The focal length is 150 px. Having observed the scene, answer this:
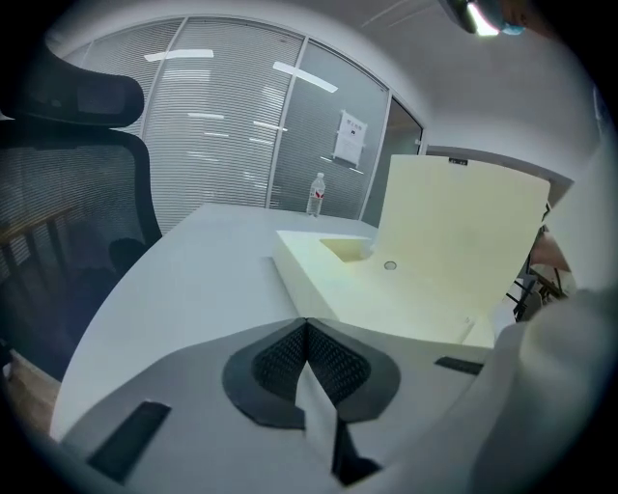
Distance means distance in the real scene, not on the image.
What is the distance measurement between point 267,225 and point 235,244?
18.7 cm

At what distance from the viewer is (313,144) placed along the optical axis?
1.09 metres

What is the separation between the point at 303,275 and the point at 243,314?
80 mm

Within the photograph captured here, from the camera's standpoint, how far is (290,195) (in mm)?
1224

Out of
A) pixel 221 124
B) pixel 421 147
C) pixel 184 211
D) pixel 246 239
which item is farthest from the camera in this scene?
pixel 421 147

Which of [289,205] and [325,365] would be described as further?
[289,205]

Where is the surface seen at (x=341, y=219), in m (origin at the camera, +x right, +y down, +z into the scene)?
(0.211, -0.177, 0.877)

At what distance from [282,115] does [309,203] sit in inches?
33.19

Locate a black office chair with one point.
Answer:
[69,173]

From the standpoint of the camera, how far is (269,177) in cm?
107.0

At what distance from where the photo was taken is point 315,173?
121.7 centimetres

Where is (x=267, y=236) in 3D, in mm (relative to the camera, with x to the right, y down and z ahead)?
(-103, -29, 375)

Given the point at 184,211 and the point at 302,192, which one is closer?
the point at 184,211

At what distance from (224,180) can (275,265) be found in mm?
1041

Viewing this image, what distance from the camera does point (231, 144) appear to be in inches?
33.52

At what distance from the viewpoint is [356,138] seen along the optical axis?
1.19m

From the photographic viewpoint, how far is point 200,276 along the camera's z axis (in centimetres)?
17.7

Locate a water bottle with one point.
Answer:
(315, 194)

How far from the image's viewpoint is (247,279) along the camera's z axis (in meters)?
0.20
